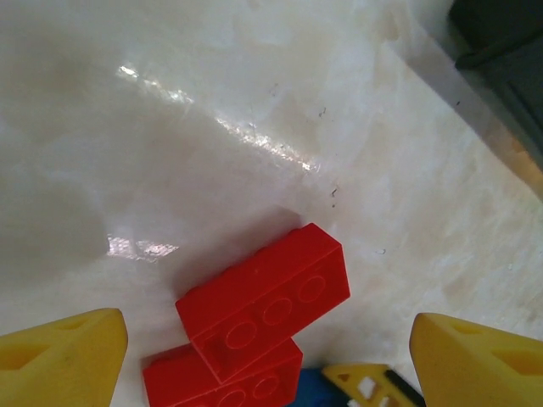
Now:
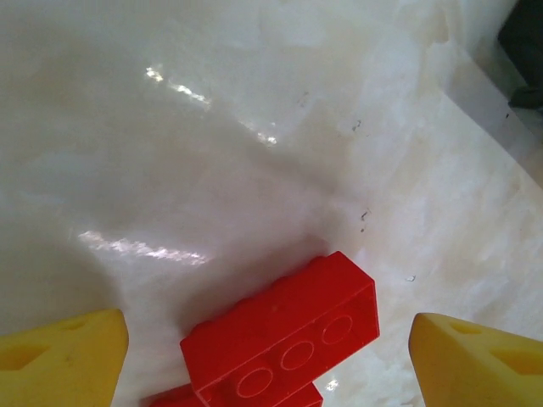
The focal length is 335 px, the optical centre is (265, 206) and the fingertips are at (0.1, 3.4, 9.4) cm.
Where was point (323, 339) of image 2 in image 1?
[300, 297]
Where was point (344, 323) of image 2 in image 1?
[317, 283]
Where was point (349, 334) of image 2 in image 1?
[322, 294]
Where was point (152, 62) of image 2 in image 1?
[142, 60]
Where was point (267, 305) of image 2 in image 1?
[250, 269]
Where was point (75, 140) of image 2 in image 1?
[81, 127]
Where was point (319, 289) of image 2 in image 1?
[295, 253]
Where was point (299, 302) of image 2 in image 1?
[277, 265]
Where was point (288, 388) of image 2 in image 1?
[271, 342]
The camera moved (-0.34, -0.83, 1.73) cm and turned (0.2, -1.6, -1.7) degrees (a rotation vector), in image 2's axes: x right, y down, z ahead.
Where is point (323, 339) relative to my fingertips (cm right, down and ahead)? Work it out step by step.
In image 1: (300, 297)
Lens distortion: small
Corrected for the turn = (300, 297) rotated by (-0.2, 1.6, 1.7) degrees = (307, 300)
Shift in y = 300 - 339 = -39 px
Pixels from centre = 300 - 206 = 94 px
Depth = (focal length * move down - pixels from centre * move ahead) / shift = (335 * (-0.83) - 94 * 1.73) / (-39) = (-278.05 - 162.62) / (-39) = -440.67 / (-39) = 11.3 cm
Right of the camera = (x - centre x) * depth / focal length = (323 - 265) * 11.3 / 335 = 2.0 cm
Down from the camera = (y - centre y) * depth / focal length = (339 - 206) * 11.3 / 335 = 4.5 cm
Offset = (right, down, depth) - fingertips = (2.0, 4.5, 11.3) - (0.1, 3.4, 9.4) = (1.9, 1.1, 1.9) cm
Between the fingers? no
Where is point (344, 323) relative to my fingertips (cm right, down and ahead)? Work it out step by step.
In image 1: (317, 283)
Lens distortion: small
Corrected for the turn = (317, 283) rotated by (-0.2, 1.6, 1.7) degrees = (324, 286)
Shift in y = 286 - 323 = -37 px
Pixels from centre = 286 - 206 = 80 px
Depth = (focal length * move down - pixels from centre * move ahead) / shift = (335 * (-0.83) - 80 * 1.73) / (-37) = (-278.05 - 138.4) / (-37) = -416.45 / (-37) = 11.3 cm
Right of the camera = (x - centre x) * depth / focal length = (344 - 265) * 11.3 / 335 = 2.7 cm
Down from the camera = (y - centre y) * depth / focal length = (323 - 206) * 11.3 / 335 = 3.9 cm
Offset = (right, down, depth) - fingertips = (2.7, 3.9, 11.3) - (0.1, 3.4, 9.4) = (2.6, 0.5, 1.9) cm
Between the fingers? maybe
